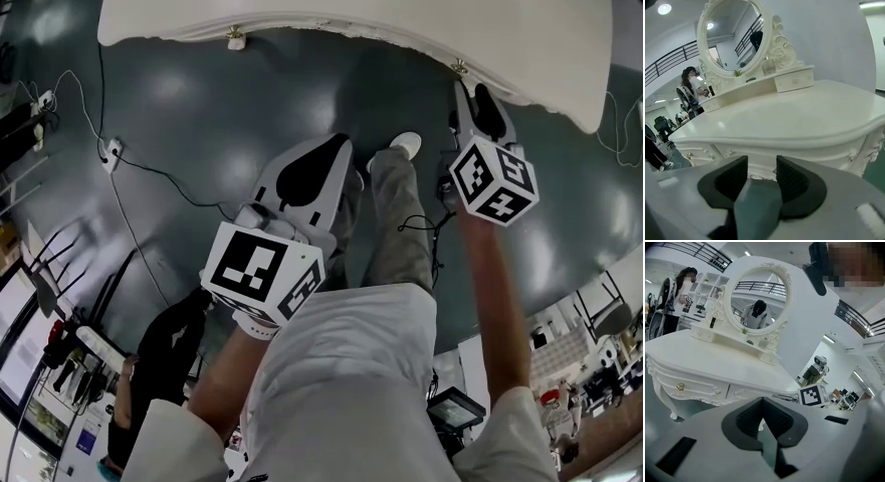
> Estimate the distance that separates the small top drawer at <793, 80> and the spot at pixel <794, 169>. (Unit: centimeters)
approx. 35.0 centimetres
> How far away from the viewer does the spot at pixel <730, 171> sit, in centimeters?
approx. 6.9 centimetres
> Which one's further back, the spot at pixel <758, 109> or the small top drawer at <793, 80>?
the small top drawer at <793, 80>
> the camera and the spot at pixel <757, 104> more than 20 centimetres apart? (yes/no)
yes
> How far is the spot at pixel <761, 174> to the spot at pixel <730, 171>, in centimeters?
approx. 20.5 centimetres
> What's the spatial distance between the spot at pixel <758, 109> and the spot at pixel <821, 69>, in centimeters?
approx. 52.4 centimetres
> distance the spot at pixel <757, 104> and the spot at pixel <773, 64>
(Unit: centimeters)
approx. 22.3 centimetres
> Let me know the depth of the spot at pixel <794, 169>. (Unit: centimeters)
approx. 7.1 centimetres
